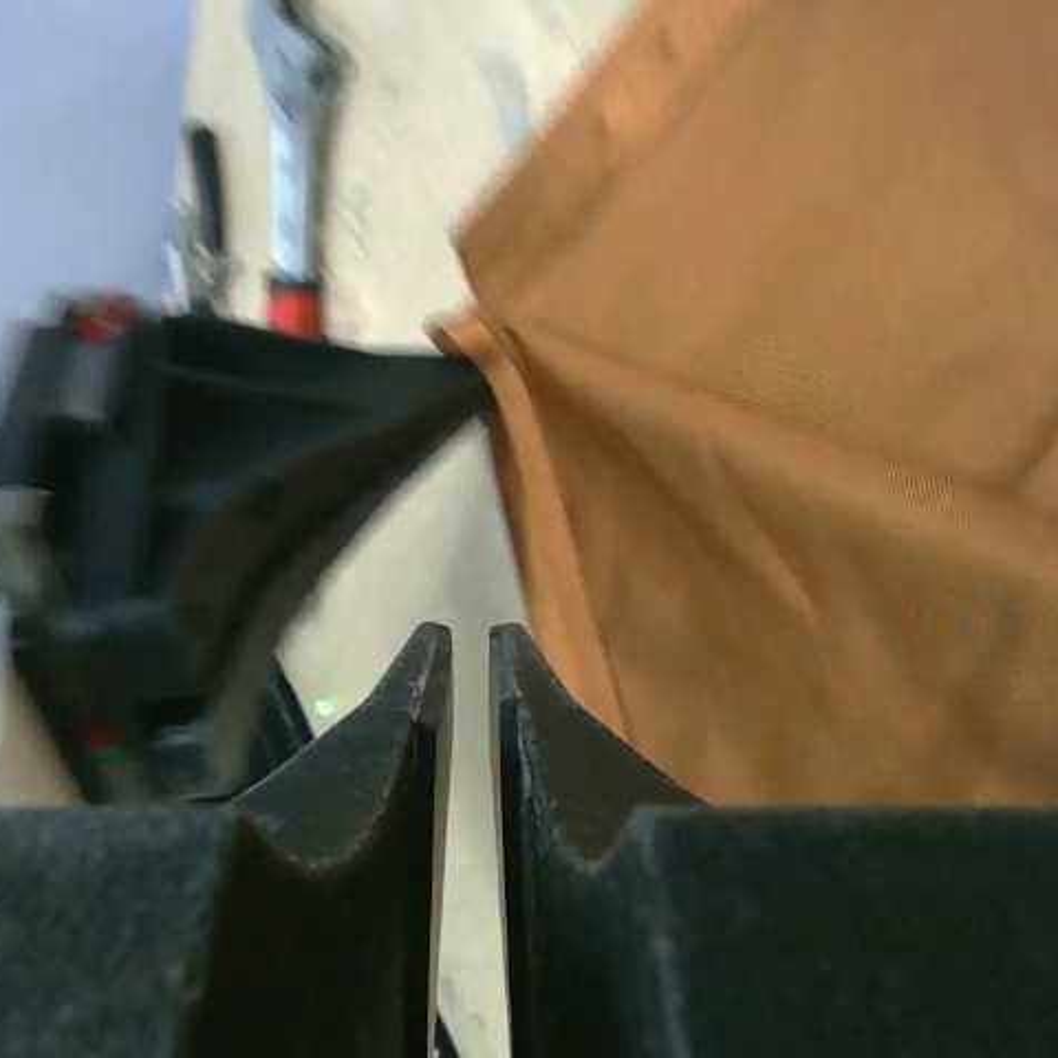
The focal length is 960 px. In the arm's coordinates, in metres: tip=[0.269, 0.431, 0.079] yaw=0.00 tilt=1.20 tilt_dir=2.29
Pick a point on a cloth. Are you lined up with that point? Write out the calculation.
Cloth: pixel (924, 331)
Spot straight below the gripper: (763, 603)
Offset right in the picture ≈ 0.029 m
Offset up in the picture ≈ 0.048 m
Picture right, in the arm's axes = (cos(yaw), sin(yaw)) = (cos(0.00), sin(0.00)) = (1.000, 0.000)
Picture up, in the arm's axes = (-sin(yaw), cos(yaw)) = (0.000, 1.000)
Move = offset right * picture right + offset up * picture up = 0.029 * (1.000, 0.000) + 0.048 * (0.000, 1.000) = (0.029, 0.048) m
Goal = tip + move = (0.269, 0.431) + (0.029, 0.048) = (0.298, 0.479) m
Length of the move = sqrt(0.029^2 + 0.048^2) = 0.056 m
Lined up (within 0.02 m)? 0.056 >= 0.02, so no
